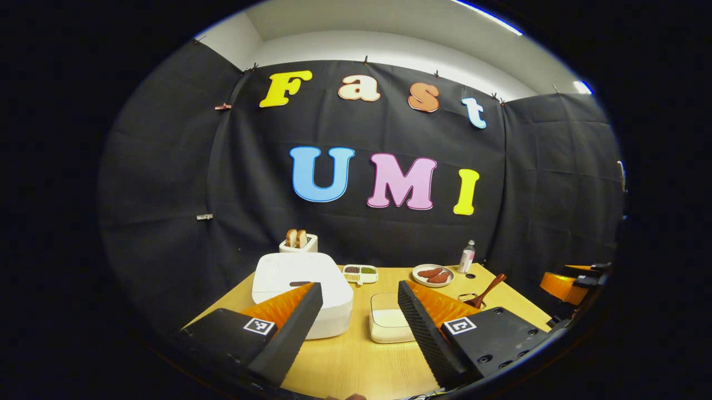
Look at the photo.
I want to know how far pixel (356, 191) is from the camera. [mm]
about 874 mm
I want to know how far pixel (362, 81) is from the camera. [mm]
about 801 mm
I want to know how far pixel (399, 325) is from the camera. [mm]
about 382 mm
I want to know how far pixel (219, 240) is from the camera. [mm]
about 750 mm
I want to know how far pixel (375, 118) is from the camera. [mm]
about 834 mm
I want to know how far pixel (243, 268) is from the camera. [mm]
about 816 mm
